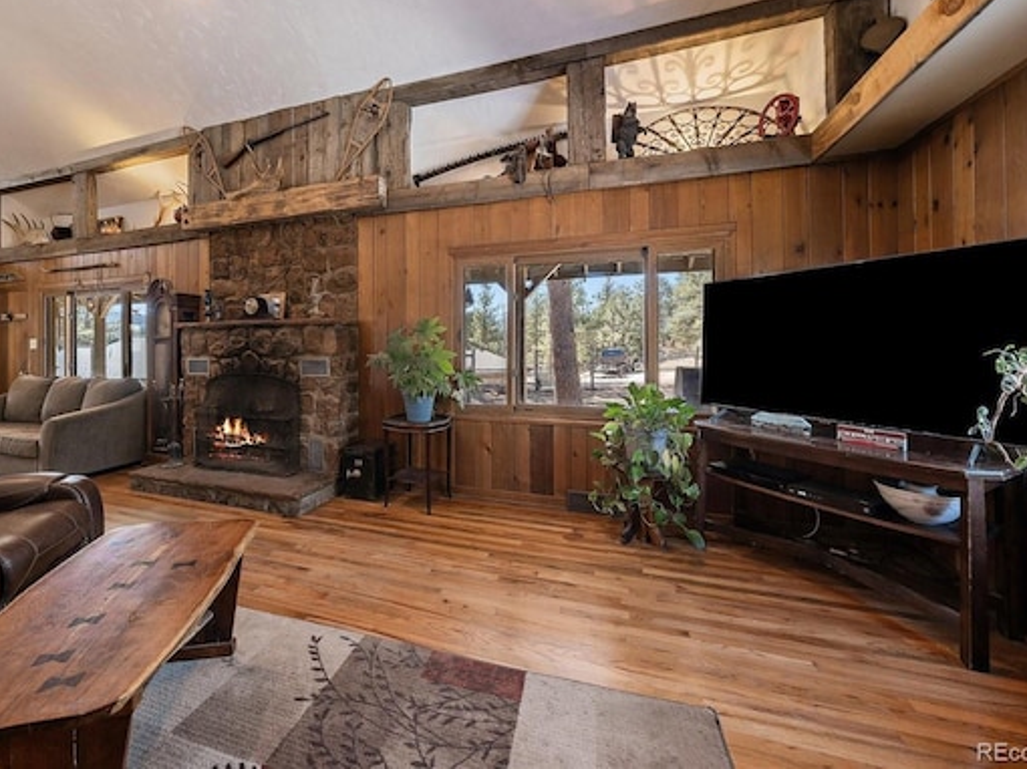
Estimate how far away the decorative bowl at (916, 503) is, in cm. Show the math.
Opposite edges: (875, 488), (960, 503)
Actual size ≈ 36.4 cm
Size in the image = √((960 - 875)² + (503 - 488)²) = 86 px
Focal length ≈ 480 px
Distance from the camera = focal length × actual size / size in the image = 480 × 36.4 / 86 = 203.2 cm
